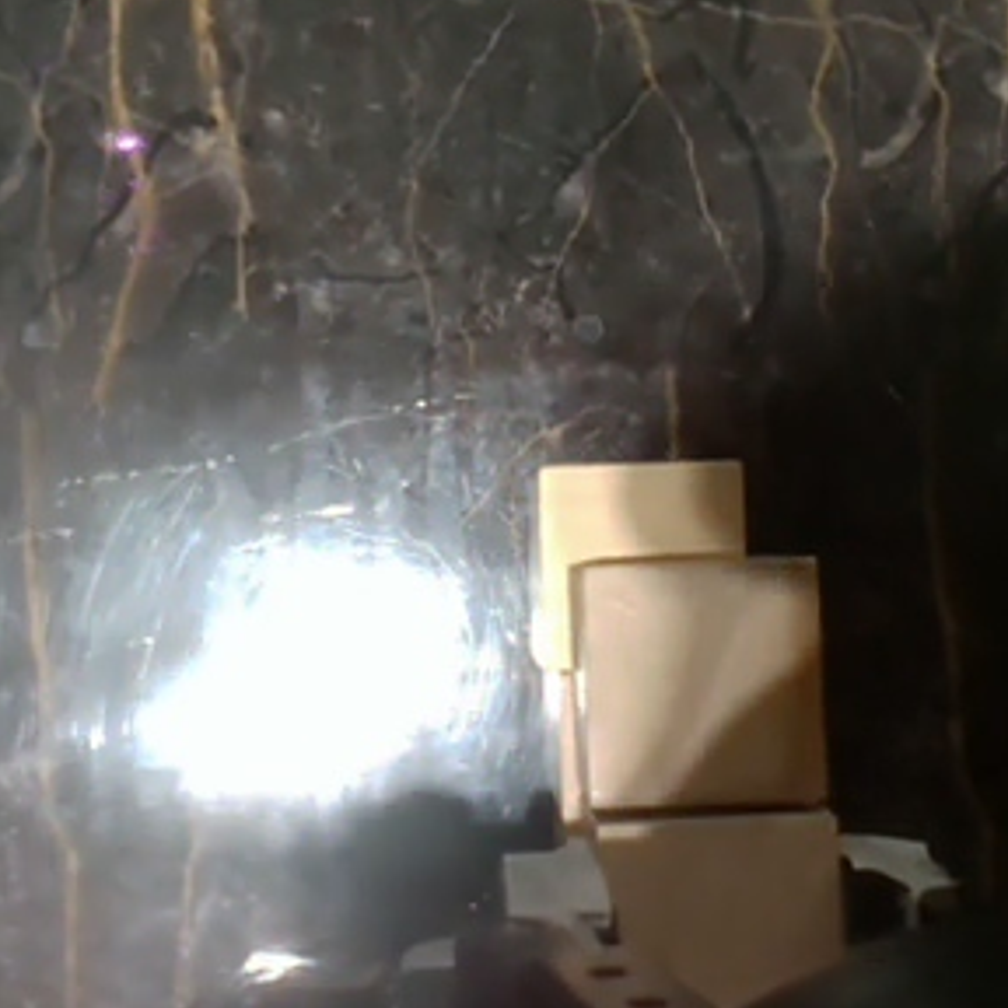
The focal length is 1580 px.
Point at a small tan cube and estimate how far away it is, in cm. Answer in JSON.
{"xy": [698, 628], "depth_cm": 19.7}
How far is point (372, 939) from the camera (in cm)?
25.5
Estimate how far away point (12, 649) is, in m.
0.259
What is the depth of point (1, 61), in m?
0.264
